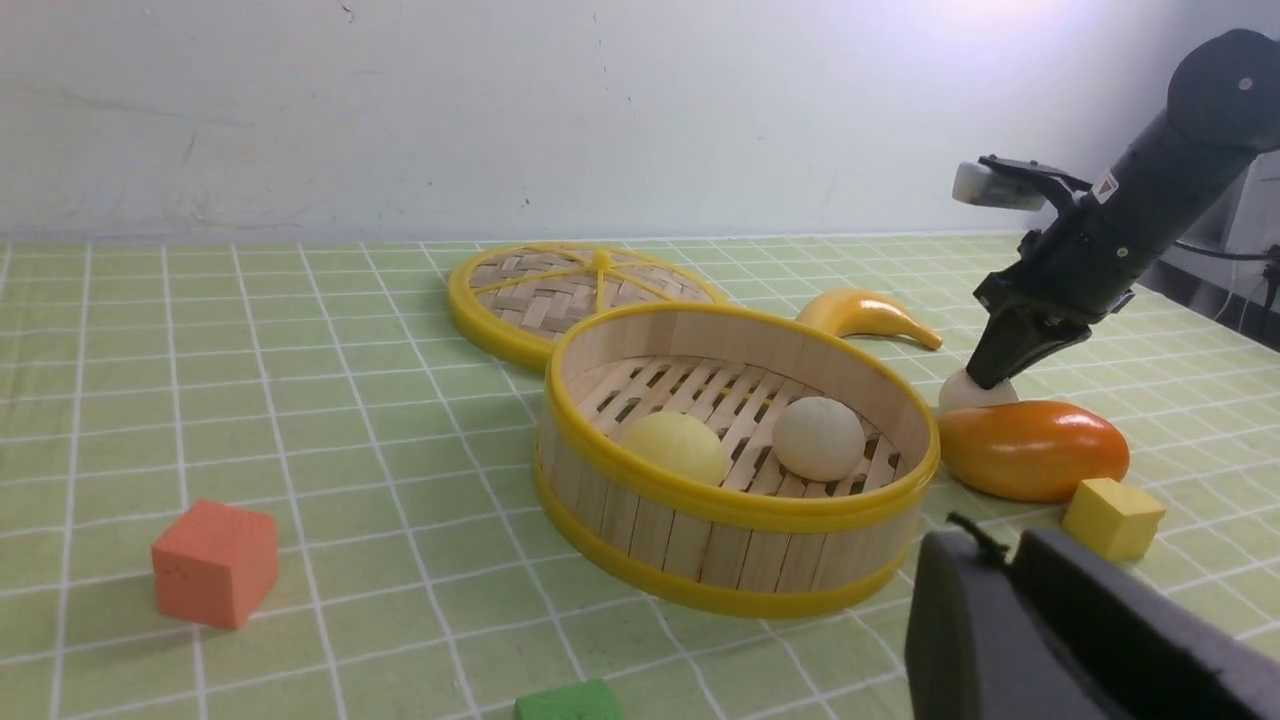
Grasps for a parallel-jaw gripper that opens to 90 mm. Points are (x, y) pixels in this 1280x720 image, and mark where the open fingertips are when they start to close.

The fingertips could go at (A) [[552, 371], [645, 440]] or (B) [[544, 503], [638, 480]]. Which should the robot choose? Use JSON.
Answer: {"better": "B", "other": "off_balance"}

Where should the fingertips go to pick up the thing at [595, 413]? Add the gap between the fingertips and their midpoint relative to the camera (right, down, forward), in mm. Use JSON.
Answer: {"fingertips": [[522, 392], [669, 415]], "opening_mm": 85, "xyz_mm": [-28, 19, 518]}

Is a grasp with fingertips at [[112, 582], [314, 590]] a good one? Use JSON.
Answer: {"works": true}

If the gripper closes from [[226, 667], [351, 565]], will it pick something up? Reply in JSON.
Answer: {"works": false, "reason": "misses"}

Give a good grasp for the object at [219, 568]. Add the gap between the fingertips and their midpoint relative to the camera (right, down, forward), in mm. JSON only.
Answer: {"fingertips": [[144, 579], [290, 582]], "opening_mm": 57, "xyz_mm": [-180, 88, 382]}

